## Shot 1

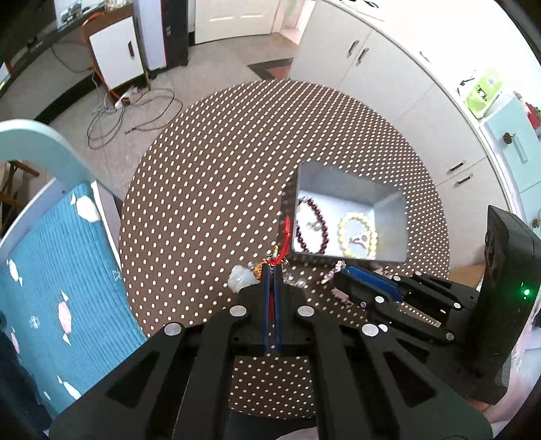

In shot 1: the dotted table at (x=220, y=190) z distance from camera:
28.1 cm
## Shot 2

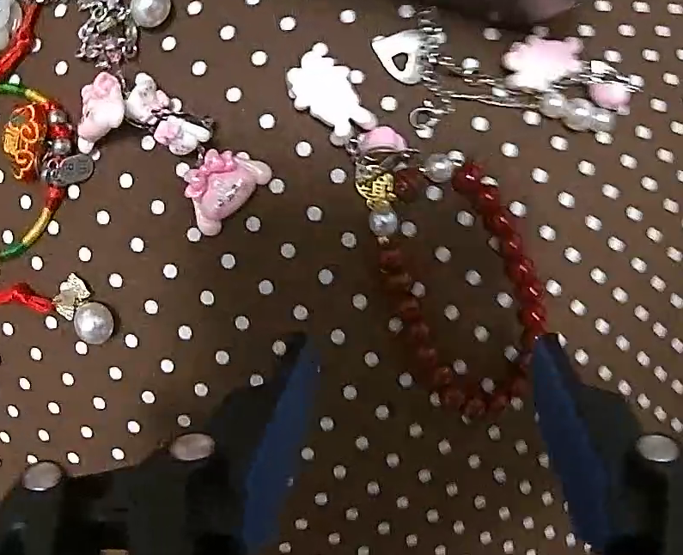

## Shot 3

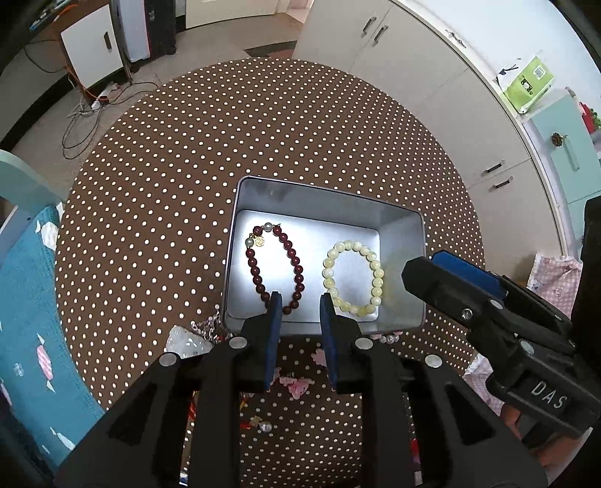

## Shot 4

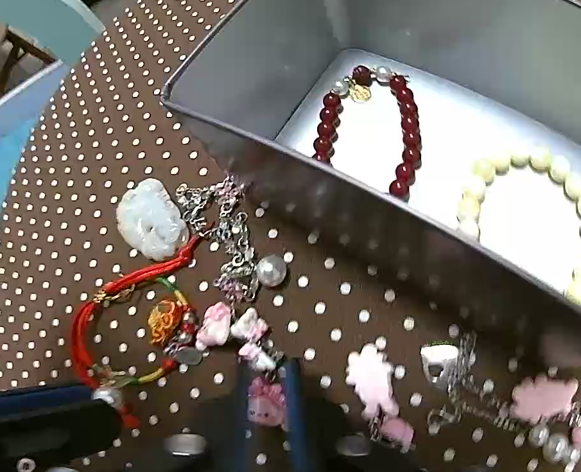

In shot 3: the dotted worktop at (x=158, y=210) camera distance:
19.9 cm
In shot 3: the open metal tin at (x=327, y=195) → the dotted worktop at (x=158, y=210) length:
16.5 cm
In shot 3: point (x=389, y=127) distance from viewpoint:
30.8 cm
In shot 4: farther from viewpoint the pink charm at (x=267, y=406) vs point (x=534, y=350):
The pink charm at (x=267, y=406)
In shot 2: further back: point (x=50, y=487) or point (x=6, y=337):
Point (x=6, y=337)
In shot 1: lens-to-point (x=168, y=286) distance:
23.2 cm
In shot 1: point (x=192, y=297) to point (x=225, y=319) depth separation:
16.4 cm
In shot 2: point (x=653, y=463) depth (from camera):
6.3 cm
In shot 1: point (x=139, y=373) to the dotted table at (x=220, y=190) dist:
25.6 cm
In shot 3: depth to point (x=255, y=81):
26.0 cm
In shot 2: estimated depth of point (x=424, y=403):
17.0 cm
